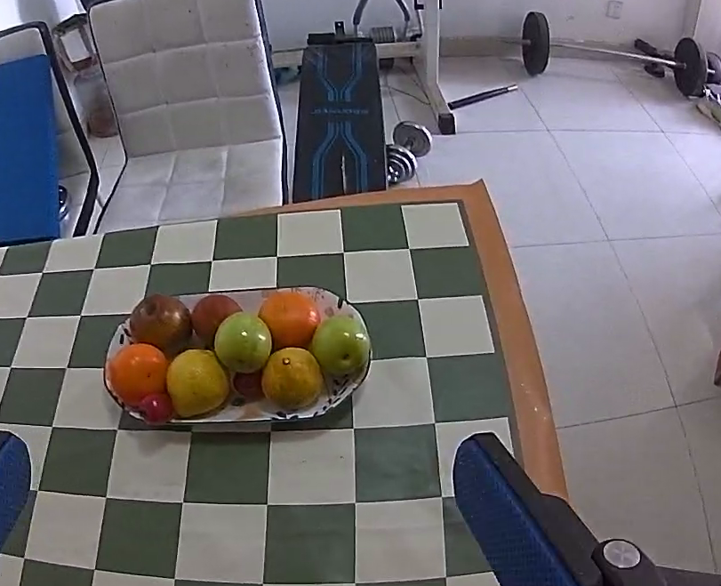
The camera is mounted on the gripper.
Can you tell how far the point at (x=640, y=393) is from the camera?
131.0 cm
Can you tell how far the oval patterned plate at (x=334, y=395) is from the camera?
51.9 cm
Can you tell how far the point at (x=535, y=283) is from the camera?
153.3 cm
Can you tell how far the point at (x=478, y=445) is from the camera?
10.9 cm
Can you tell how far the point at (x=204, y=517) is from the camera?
45.4 cm
